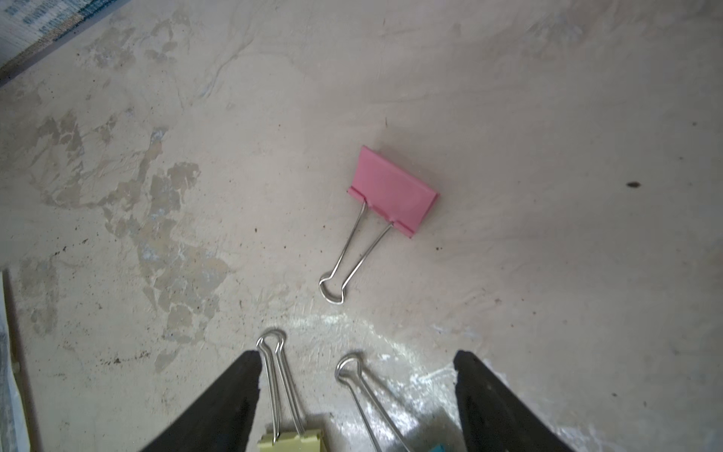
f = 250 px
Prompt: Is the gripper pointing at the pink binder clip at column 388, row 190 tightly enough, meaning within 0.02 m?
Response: Nope.

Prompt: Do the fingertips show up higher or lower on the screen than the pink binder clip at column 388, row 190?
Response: Lower.

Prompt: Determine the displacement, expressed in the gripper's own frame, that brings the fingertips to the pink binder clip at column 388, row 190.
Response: Right by 0.017 m; up by 0.037 m; forward by 0.082 m.

